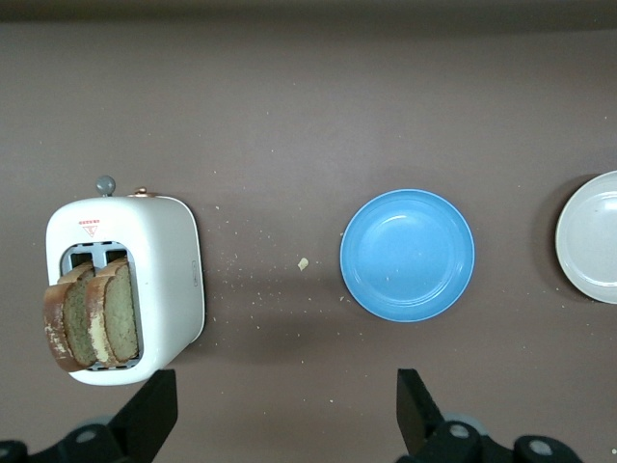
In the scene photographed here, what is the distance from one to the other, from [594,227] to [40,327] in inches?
34.64

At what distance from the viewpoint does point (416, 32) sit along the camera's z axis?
1.803 ft

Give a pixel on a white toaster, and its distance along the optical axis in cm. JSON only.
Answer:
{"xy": [169, 280], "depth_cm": 45.4}

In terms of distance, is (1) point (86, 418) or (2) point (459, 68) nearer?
(2) point (459, 68)

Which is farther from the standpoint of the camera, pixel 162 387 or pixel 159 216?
pixel 159 216

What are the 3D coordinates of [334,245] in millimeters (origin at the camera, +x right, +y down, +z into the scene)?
(34, 15, 577)

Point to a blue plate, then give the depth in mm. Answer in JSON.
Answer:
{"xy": [407, 255], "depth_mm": 568}

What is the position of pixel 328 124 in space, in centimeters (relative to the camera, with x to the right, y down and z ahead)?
(2.5, -16.7, 56.3)

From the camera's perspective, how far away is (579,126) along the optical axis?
0.553 metres

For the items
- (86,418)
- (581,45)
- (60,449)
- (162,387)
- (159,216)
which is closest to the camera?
(60,449)

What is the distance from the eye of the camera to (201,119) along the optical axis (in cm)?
56.7

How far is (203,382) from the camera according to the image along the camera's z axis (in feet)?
1.967

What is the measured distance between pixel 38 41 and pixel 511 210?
2.508ft

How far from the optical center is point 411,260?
1.864 feet

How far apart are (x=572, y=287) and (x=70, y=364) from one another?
679 millimetres

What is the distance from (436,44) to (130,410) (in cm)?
60.0

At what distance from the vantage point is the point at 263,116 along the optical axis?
56.5 cm

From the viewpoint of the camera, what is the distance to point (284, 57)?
557mm

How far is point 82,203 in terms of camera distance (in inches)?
16.73
